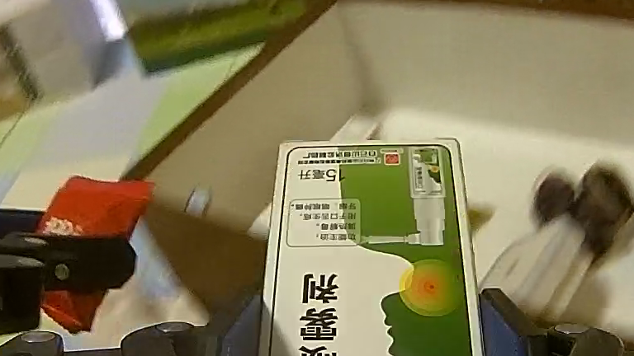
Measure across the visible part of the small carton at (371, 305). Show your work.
Physical size ≈ 4.7 cm
Opposite edges: (265, 309), (477, 303)
Size in pixels = √((477 − 265)² + (309 − 303)²) = 212 px
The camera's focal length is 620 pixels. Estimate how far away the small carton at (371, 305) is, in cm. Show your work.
Depth = focal length × physical size ÷ size in pixels = 620 × 4.7 ÷ 212 = 13.7 cm
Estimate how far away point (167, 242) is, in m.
0.335
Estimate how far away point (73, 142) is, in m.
0.601
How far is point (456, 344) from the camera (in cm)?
12.8
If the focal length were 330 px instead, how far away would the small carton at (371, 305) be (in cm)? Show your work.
Depth = focal length × physical size ÷ size in pixels = 330 × 4.7 ÷ 212 = 7.3 cm
